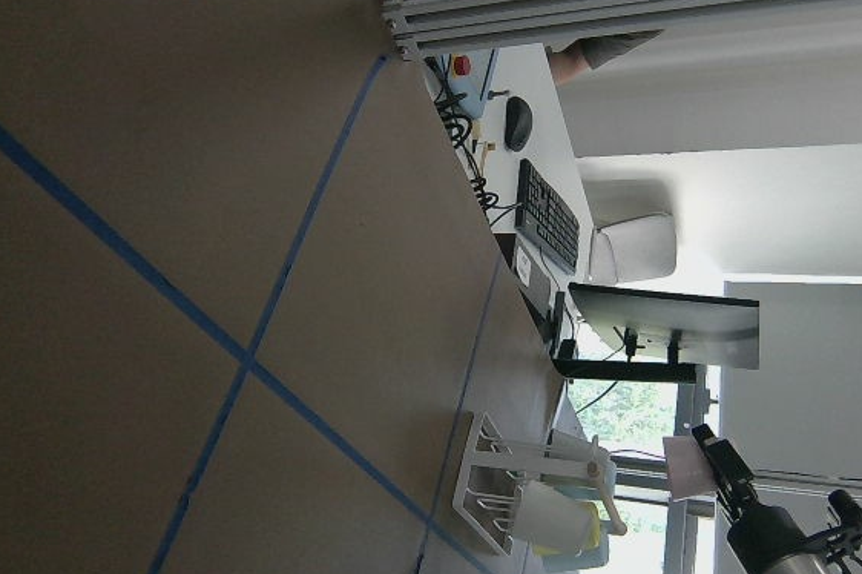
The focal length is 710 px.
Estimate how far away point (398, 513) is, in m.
0.759
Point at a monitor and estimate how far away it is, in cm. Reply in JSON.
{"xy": [695, 329], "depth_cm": 130.8}
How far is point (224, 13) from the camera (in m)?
0.509
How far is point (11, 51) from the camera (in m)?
0.365
